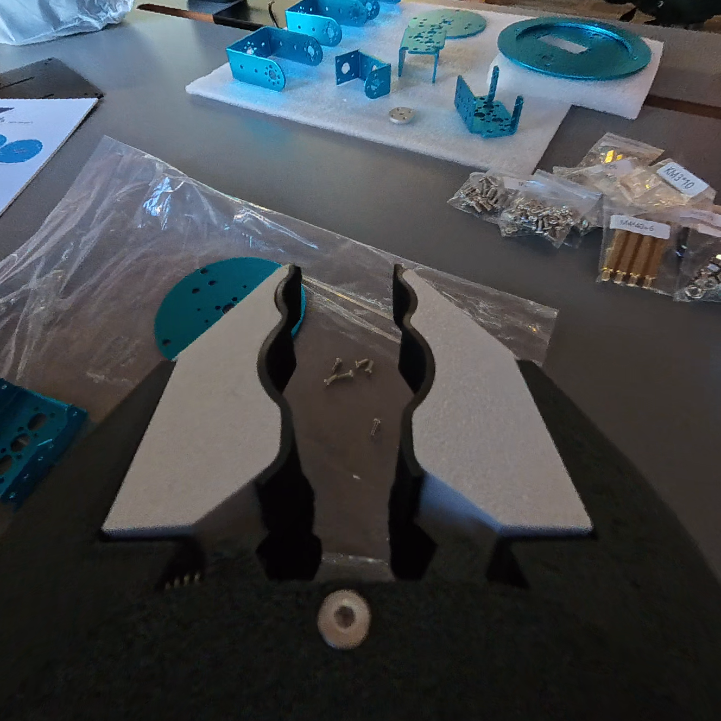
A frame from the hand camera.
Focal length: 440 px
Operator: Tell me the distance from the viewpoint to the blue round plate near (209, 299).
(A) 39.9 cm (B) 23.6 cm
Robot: (B) 23.6 cm
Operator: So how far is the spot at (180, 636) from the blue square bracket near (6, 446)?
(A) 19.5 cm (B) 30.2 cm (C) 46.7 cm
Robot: (A) 19.5 cm
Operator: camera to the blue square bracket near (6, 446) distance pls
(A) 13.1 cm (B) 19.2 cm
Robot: (B) 19.2 cm
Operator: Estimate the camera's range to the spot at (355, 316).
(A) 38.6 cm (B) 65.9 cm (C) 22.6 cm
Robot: (C) 22.6 cm
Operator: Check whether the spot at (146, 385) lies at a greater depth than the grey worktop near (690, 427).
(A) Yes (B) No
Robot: (B) No
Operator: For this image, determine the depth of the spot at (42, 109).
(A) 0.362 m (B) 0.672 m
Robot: (A) 0.362 m
